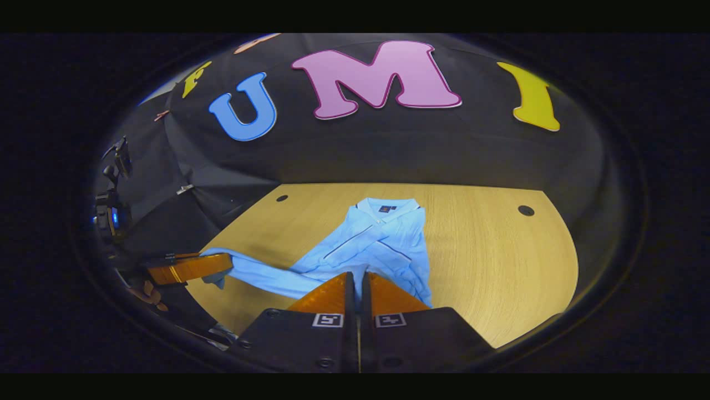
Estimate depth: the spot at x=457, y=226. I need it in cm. 40.0
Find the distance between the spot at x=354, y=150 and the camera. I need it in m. 0.530
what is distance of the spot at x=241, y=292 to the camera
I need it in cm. 34.7
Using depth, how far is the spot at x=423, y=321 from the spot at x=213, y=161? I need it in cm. 100.3
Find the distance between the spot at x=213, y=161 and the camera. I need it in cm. 65.2
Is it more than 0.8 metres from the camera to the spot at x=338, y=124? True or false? False
